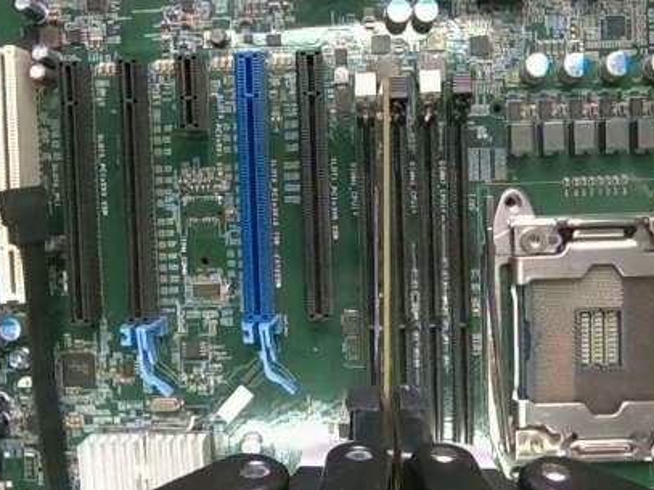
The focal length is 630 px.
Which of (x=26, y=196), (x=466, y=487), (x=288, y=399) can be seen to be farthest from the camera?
(x=288, y=399)

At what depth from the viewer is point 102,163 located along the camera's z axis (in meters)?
0.222

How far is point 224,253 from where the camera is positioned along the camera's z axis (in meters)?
0.223

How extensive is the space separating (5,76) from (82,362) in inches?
4.01

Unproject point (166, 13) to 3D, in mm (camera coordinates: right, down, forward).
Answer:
(-56, -81, 217)

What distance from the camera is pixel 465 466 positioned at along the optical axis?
0.352 ft

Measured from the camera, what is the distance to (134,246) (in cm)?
21.9

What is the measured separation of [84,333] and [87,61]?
0.096 metres

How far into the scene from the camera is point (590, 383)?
21.6 cm

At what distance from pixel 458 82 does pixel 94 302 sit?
144mm

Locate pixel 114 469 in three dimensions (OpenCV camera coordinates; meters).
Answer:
(-0.073, 0.077, 0.222)

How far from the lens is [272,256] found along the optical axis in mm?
220

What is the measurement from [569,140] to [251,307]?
121mm

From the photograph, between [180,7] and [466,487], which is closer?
[466,487]

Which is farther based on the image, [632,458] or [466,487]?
[632,458]

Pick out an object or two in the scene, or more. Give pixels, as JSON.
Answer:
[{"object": "ram", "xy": [388, 224]}]

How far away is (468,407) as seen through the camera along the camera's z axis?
22.0 centimetres

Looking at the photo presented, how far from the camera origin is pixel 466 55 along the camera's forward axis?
0.212 m
